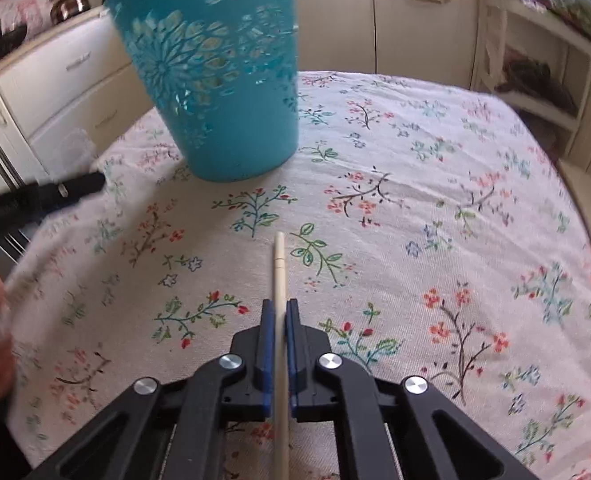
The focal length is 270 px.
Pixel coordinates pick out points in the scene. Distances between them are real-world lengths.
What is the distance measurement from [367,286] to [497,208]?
0.118m

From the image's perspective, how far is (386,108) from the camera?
0.249 m

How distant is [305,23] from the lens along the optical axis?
30.85 inches

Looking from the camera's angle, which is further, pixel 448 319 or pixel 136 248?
pixel 136 248

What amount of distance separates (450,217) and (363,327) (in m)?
0.093

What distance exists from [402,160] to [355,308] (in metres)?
0.128

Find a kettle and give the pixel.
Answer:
(67, 0)

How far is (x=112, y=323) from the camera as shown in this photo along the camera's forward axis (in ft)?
0.434

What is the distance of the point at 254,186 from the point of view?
19.3cm

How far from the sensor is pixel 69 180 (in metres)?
0.128

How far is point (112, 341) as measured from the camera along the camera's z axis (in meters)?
0.125

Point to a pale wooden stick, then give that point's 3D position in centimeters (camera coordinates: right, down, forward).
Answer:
[279,264], at (-0.9, 1.3, 14.8)

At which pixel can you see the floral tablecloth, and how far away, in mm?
(436, 193), 169 mm

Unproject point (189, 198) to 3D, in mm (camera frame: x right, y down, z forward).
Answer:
(-80, -32, 195)

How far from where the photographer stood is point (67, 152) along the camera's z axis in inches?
26.02

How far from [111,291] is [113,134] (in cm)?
127.3

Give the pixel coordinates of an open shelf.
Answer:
(538,77)

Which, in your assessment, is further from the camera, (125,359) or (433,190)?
(433,190)

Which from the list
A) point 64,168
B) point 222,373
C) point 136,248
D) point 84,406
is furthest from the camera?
point 64,168

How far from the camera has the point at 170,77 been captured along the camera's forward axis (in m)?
0.126

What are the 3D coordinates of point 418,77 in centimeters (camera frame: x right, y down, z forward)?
(46.6, -60.1, 80.5)

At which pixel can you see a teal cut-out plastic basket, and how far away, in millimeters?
(227, 91), 140 millimeters
